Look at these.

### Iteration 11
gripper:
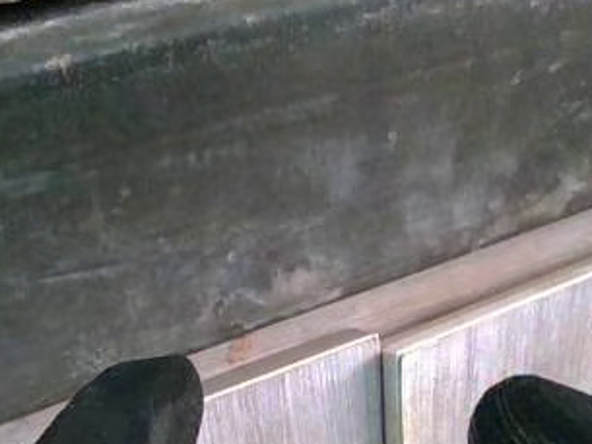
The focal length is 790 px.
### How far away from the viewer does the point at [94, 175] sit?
I'd say 6.2in.

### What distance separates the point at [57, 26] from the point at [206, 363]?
It comes to 3.3in.


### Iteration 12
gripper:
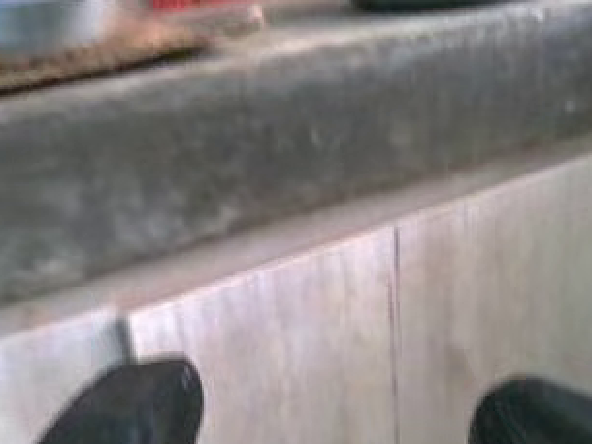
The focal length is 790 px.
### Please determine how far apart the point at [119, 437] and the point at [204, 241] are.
The distance is about 10.7in.


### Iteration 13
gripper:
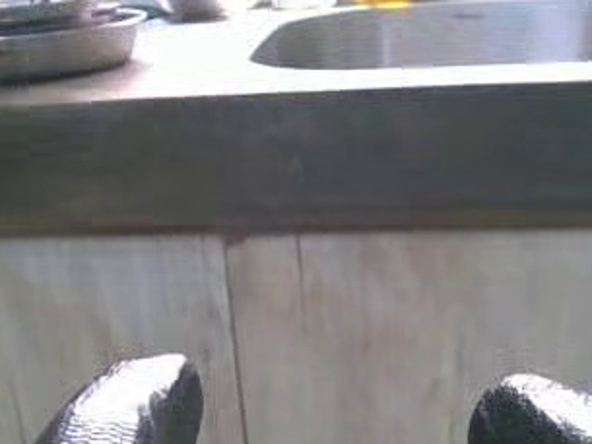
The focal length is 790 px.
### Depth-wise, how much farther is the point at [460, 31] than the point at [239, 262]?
The point at [460, 31] sits 15.4in further back.

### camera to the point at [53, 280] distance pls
Roughly 21.3in.

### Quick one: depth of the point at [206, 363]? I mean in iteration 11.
7.5in.


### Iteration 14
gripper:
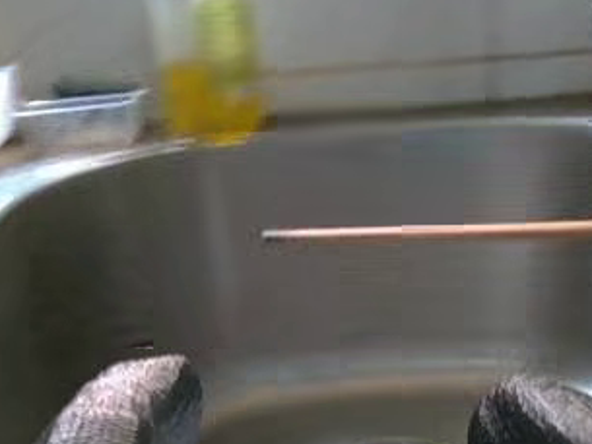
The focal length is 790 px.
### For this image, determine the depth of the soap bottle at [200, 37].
It's about 21.1in away.

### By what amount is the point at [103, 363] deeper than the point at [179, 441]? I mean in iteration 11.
Around 3.5in deeper.

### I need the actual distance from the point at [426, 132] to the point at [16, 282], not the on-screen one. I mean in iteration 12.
Best guess: 7.9in.

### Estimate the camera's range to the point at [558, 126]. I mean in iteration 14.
About 21.4in.

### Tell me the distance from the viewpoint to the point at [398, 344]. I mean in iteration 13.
Around 20.6in.

